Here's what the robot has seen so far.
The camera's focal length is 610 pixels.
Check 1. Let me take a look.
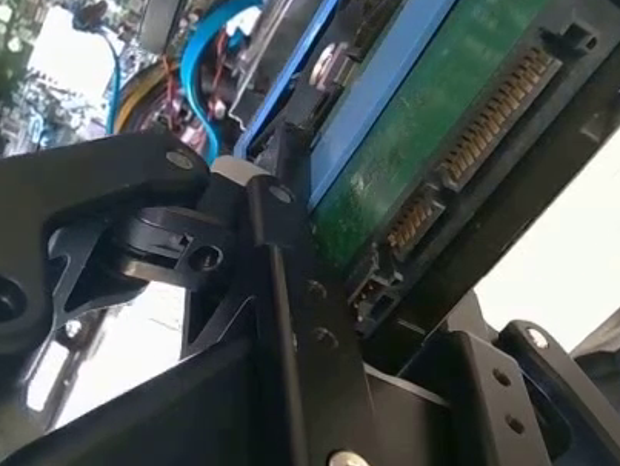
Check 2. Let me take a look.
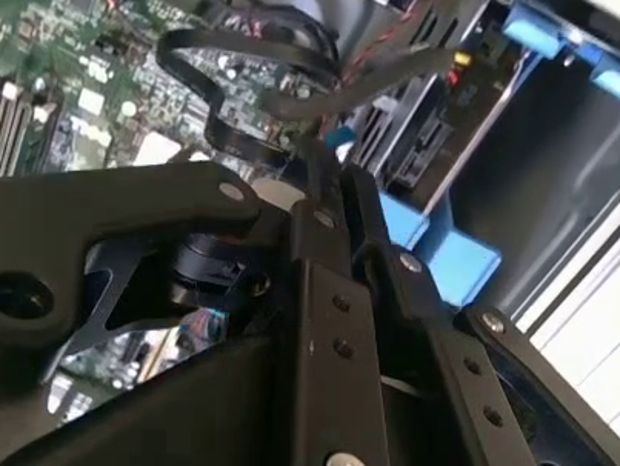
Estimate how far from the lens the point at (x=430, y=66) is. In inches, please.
The point at (x=430, y=66) lies at roughly 7.2 inches from the camera.
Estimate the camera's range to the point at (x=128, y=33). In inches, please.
The scene depth at the point at (x=128, y=33) is 13.1 inches.
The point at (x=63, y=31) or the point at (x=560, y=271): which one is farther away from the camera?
Of the pair the point at (x=63, y=31) and the point at (x=560, y=271), the one farther out is the point at (x=63, y=31).
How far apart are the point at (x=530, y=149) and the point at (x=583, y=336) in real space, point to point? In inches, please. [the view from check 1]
The 3D distance between the point at (x=530, y=149) and the point at (x=583, y=336) comes to 18.4 inches.
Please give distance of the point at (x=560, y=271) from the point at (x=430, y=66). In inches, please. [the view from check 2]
From the point at (x=560, y=271) to the point at (x=430, y=66) it is 3.2 inches.
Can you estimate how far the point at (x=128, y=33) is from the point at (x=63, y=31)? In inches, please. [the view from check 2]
From the point at (x=63, y=31) to the point at (x=128, y=33) it is 1.5 inches.
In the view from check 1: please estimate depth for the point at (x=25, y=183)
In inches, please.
The estimated depth of the point at (x=25, y=183) from the camera is 3.3 inches.
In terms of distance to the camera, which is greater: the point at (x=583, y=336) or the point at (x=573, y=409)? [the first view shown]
Of the point at (x=583, y=336) and the point at (x=573, y=409), the one sitting further away is the point at (x=583, y=336).
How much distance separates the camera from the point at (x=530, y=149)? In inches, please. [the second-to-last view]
The point at (x=530, y=149) is at a depth of 3.7 inches.
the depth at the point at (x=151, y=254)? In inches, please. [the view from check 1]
The point at (x=151, y=254) lies at roughly 4.1 inches from the camera.
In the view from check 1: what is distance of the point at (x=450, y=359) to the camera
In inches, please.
Judging by eye, the point at (x=450, y=359) is 4.1 inches from the camera.
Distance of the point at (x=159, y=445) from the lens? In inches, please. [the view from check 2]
Seen from the camera, the point at (x=159, y=445) lies at a depth of 2.7 inches.
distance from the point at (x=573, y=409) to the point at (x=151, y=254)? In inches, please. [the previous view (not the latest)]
Between the point at (x=573, y=409) and the point at (x=151, y=254), the distance is 3.0 inches.
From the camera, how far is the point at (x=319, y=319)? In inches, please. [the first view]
The scene depth at the point at (x=319, y=319) is 3.4 inches.
